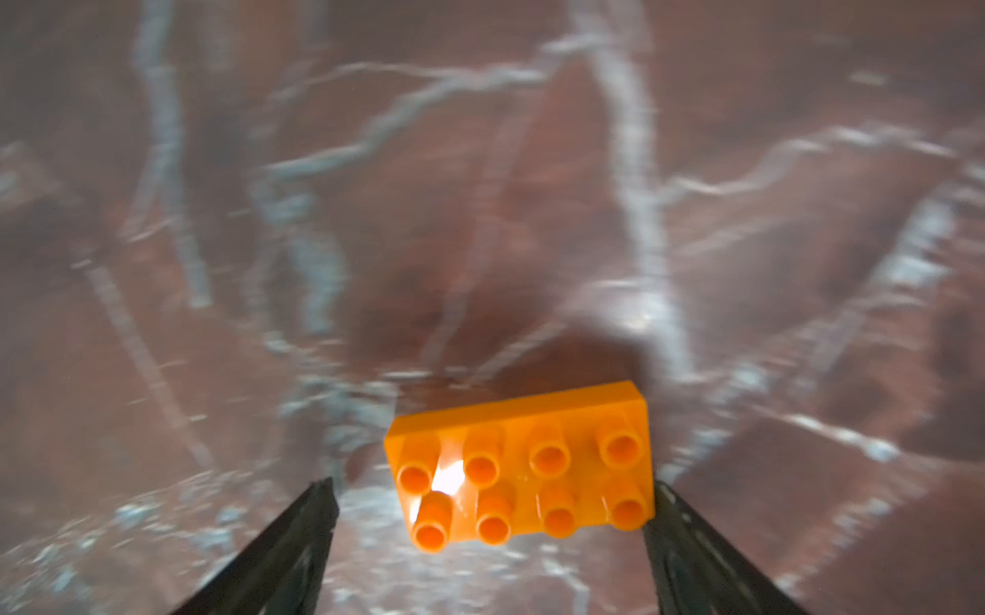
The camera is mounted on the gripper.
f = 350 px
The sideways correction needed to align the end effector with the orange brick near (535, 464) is one centimetre right.
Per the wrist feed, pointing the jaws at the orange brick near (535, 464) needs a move up.
